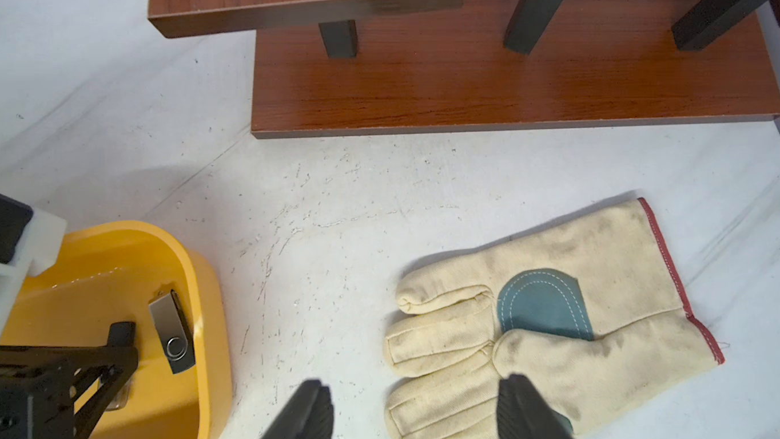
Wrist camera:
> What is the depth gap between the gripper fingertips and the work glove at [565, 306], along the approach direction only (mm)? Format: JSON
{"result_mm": 165}
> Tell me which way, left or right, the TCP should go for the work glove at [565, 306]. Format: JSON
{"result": "right"}
